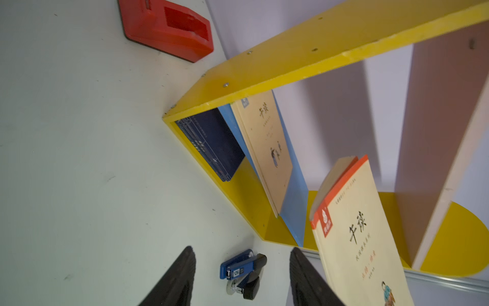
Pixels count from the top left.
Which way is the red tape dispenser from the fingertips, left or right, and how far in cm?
13.4 to the left

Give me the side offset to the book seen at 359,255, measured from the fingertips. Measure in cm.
14.3 to the right

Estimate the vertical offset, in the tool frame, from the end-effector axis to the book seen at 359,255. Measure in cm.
10.7 down

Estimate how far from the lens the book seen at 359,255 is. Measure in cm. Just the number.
20.8

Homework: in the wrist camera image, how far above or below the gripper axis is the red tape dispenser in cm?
14.4 up

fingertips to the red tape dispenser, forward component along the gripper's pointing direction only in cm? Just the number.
28.2

